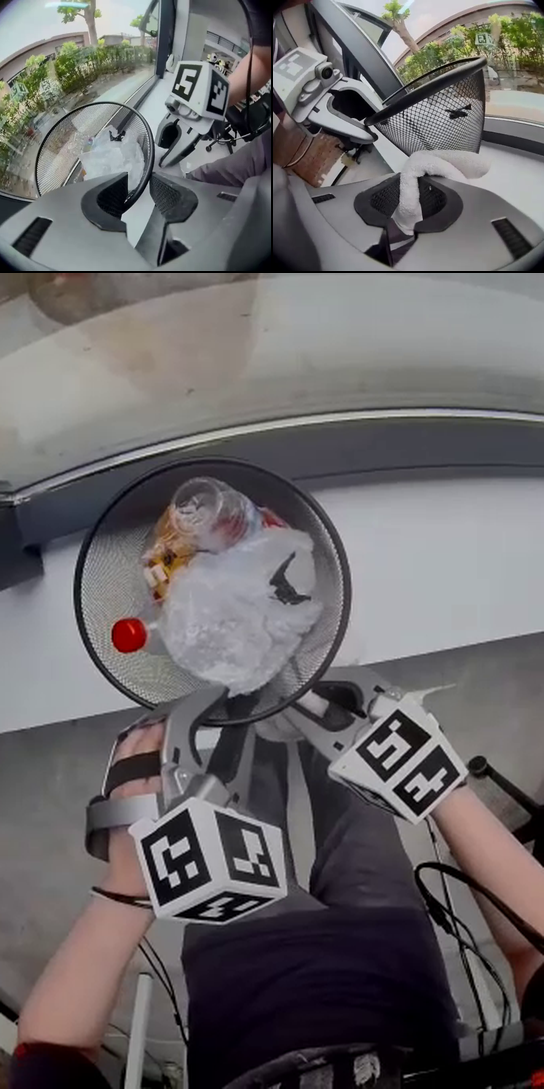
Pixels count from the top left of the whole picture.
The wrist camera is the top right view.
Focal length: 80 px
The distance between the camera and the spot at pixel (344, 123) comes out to eight centimetres.
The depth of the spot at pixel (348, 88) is ten centimetres.
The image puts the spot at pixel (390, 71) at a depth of thirty-four centimetres.
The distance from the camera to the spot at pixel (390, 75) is thirty-four centimetres.
